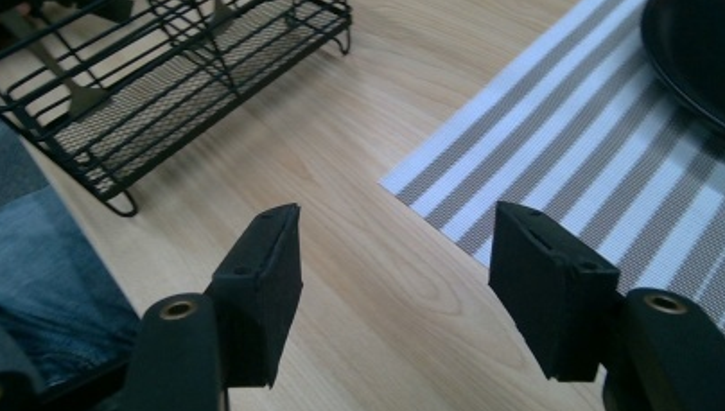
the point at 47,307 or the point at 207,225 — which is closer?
the point at 207,225

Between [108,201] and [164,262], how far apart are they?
48 mm

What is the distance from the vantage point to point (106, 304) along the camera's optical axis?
1.021 feet

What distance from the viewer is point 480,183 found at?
22.7 cm

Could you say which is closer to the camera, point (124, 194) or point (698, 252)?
point (698, 252)

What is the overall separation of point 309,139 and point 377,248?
0.300 feet

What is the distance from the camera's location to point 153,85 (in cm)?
29.5

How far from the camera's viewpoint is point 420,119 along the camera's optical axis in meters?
0.257

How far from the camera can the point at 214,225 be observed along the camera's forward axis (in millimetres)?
228

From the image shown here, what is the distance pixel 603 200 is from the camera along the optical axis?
214mm

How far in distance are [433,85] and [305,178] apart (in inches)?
4.45

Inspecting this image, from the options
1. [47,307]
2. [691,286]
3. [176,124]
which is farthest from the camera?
[47,307]

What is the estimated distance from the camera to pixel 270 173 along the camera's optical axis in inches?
9.63

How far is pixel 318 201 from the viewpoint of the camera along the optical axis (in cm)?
23.0

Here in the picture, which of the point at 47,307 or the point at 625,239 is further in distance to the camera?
the point at 47,307

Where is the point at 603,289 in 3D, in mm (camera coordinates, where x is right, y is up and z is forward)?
(43, -15, 69)

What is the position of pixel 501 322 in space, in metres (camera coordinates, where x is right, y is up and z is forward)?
(0.067, -0.056, 0.186)

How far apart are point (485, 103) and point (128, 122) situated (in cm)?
24.8

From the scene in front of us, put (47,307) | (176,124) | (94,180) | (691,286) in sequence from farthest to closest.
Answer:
(47,307)
(176,124)
(94,180)
(691,286)

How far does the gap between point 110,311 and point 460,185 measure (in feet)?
0.949

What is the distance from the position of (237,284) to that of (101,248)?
0.205 metres

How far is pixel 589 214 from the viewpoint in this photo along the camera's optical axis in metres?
0.210

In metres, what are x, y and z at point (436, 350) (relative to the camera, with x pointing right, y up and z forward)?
(0.035, -0.068, 0.182)
